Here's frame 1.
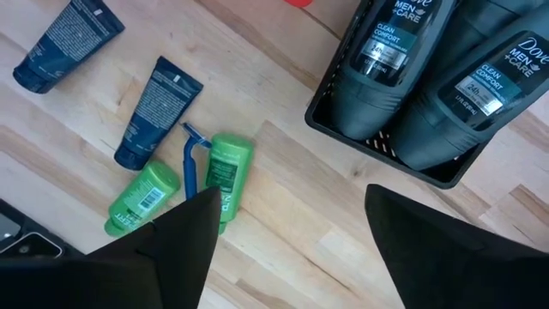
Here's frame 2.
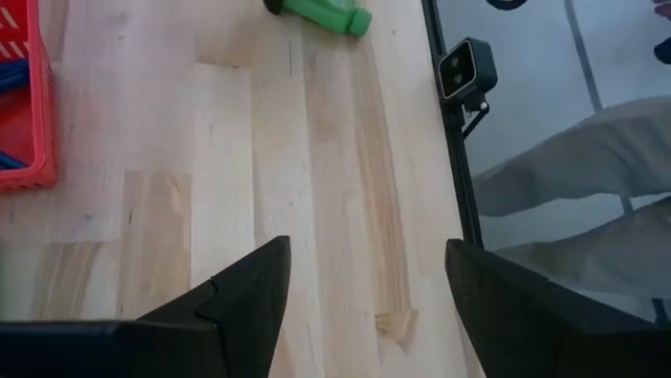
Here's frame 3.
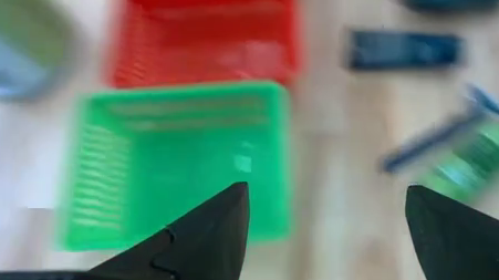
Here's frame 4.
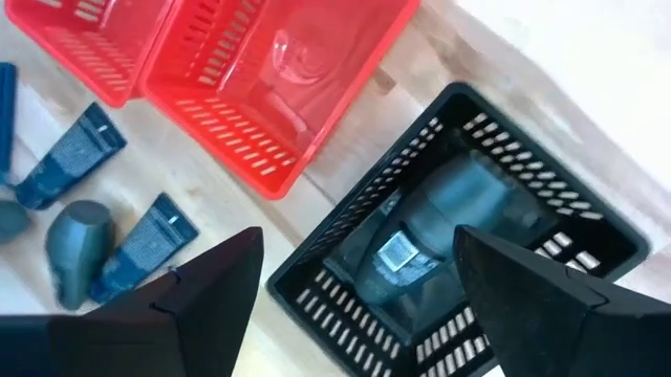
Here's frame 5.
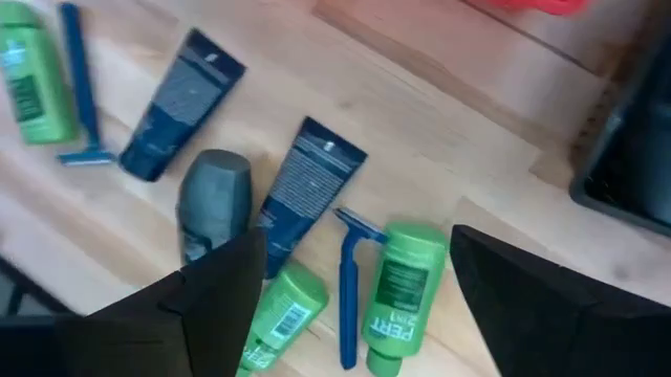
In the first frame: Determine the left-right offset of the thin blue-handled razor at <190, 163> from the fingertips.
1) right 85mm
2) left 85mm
2

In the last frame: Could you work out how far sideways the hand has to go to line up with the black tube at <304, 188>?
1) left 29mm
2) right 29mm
1

